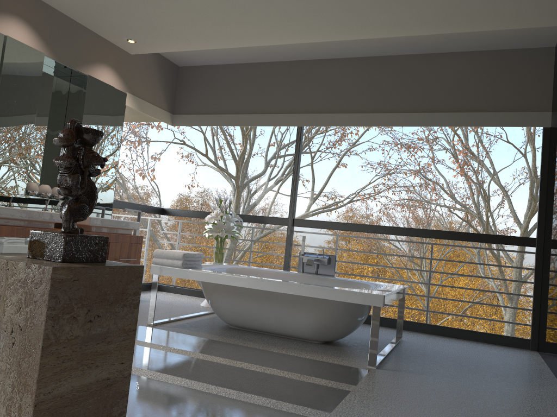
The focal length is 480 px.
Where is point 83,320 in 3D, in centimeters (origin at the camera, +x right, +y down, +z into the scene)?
(-47, 28, 117)

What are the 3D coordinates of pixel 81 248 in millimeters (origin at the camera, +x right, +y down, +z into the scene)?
(-514, 117, 1257)

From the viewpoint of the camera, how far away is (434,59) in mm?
5235

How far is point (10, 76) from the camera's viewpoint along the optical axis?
4.15 m

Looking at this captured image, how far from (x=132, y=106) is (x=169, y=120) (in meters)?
0.75

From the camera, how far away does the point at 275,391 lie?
2591 millimetres

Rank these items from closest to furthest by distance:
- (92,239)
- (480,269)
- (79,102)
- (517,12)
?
(92,239)
(517,12)
(79,102)
(480,269)

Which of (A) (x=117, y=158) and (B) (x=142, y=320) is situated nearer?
(B) (x=142, y=320)

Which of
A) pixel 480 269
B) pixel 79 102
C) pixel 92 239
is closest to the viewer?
pixel 92 239

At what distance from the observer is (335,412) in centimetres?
235

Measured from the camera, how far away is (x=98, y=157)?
1329mm

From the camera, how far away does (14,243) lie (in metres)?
3.84

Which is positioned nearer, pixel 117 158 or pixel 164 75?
pixel 117 158

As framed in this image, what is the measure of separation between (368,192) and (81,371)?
6.17 metres

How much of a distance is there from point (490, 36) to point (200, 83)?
11.5 ft

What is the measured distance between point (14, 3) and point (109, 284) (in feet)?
13.0

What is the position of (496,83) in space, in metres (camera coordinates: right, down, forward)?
(2.25, -1.24, 4.97)

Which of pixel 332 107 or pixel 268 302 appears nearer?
pixel 268 302

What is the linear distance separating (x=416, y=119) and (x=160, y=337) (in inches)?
136

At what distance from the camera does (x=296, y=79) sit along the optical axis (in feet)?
19.1

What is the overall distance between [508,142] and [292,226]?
511 inches

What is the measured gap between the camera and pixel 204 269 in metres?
4.55

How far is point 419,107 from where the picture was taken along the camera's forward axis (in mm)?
5239
